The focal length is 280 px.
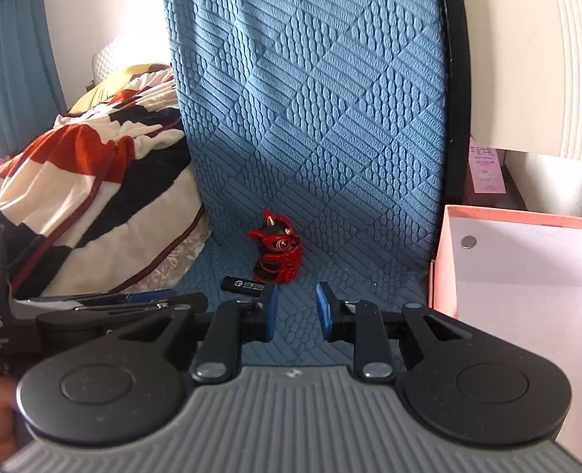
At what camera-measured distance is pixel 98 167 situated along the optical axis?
12.12 inches

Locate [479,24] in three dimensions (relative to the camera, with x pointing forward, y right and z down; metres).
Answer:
(0.172, 0.187, -0.206)

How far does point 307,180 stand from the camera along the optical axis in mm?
358

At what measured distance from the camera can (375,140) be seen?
0.29 m

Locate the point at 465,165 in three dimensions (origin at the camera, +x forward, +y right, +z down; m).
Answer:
(0.256, 0.187, -0.073)

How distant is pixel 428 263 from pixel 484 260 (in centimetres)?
7.8

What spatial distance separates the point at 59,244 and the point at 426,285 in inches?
17.98

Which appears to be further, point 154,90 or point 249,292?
point 154,90

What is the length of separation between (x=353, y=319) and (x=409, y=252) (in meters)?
0.29

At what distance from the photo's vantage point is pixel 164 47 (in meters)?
1.23

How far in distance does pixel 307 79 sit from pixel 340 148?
90 millimetres

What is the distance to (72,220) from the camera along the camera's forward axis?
27.1cm

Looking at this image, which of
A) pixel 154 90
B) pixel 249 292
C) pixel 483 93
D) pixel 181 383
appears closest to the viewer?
pixel 181 383

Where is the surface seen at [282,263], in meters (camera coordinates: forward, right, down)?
(0.378, -0.011, 0.037)

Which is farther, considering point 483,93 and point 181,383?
point 483,93

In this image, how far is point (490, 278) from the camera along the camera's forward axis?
0.30 meters

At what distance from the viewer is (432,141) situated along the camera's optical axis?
0.856 ft

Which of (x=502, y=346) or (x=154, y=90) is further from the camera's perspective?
(x=154, y=90)

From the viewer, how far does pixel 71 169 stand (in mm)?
314

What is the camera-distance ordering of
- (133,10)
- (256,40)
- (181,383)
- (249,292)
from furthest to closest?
(133,10) > (249,292) > (256,40) > (181,383)

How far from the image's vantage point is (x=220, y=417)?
0.145 ft

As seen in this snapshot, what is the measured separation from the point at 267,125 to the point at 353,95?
115 millimetres

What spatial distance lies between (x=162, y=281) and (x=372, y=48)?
1.341ft
